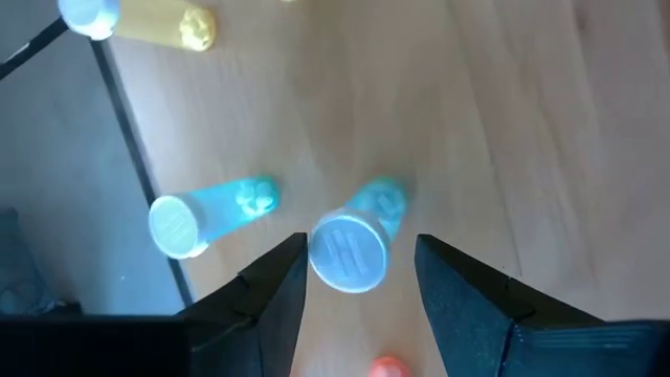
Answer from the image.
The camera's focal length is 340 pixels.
gripper advance to level with the yellow bottle at (147, 21) - 6.7 centimetres
hand move to the green bottle at (352, 248) - left: 0.6 centimetres, up: 0.6 centimetres, back: 1.0 centimetres
Cam-frame end effector up/down to face the yellow bottle at (147, 21) - up
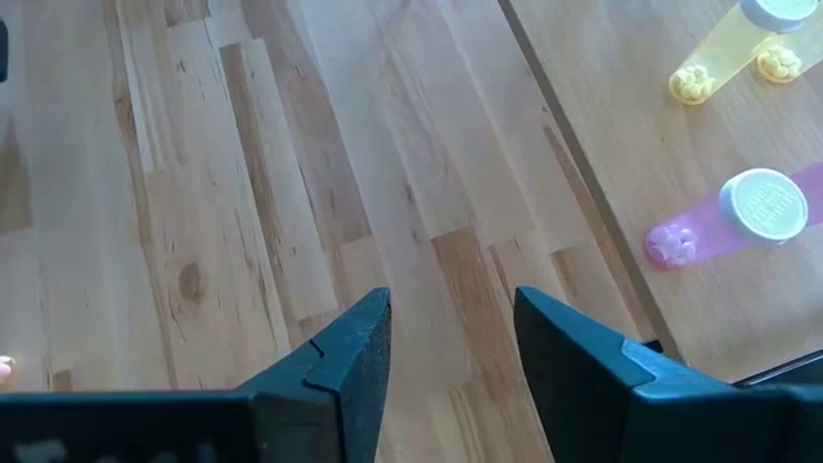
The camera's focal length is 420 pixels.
gripper advance to level with the pink bottle at (759, 205) - 3.9 centimetres
Cam-frame end effector up/down to face the pink bottle at (759, 205) - up
